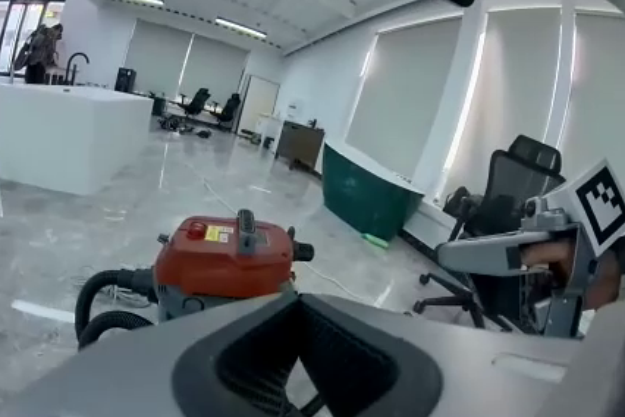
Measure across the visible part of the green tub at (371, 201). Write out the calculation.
Physical span ≈ 93.5 cm
Edge pixels: (323, 169), (406, 220)
Span in the image = √((406 − 323)² + (220 − 169)²) = 97 px
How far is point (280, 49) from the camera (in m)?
5.515
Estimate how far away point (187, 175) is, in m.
1.909
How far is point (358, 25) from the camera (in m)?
3.339
